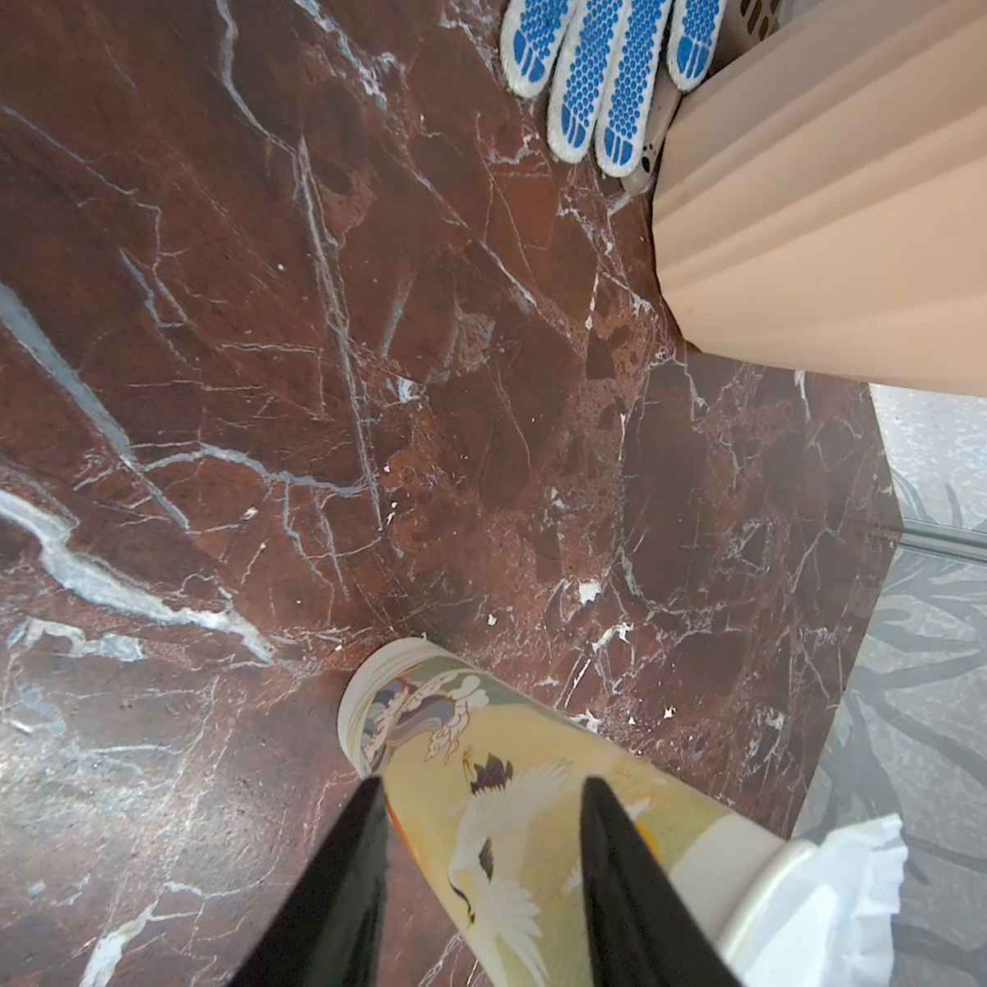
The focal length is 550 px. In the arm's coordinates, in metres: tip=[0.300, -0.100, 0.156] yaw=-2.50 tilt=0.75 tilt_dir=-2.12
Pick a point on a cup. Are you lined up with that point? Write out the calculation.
Cup: at (483, 766)
Where the gripper would land if it went straight down: (223, 573)
Gap right in the picture ≈ 0.048 m
Gap up in the picture ≈ -0.048 m
Picture right, in the arm's axes = (cos(yaw), sin(yaw)) = (cos(-2.50), sin(-2.50)) = (-0.801, -0.598)
Picture up, in the arm's axes = (-sin(yaw), cos(yaw)) = (0.598, -0.801)
Move = gap right * picture right + gap up * picture up = 0.048 * (-0.801, -0.598) + (-0.048) * (0.598, -0.801) = (-0.067, 0.010) m
Target = tip + move = (0.300, -0.100) + (-0.067, 0.010) = (0.233, -0.090) m
Distance to move = sqrt((-0.067)^2 + 0.010^2) = 0.068 m
Lined up (within 0.02 m)? 0.068 >= 0.02, so no
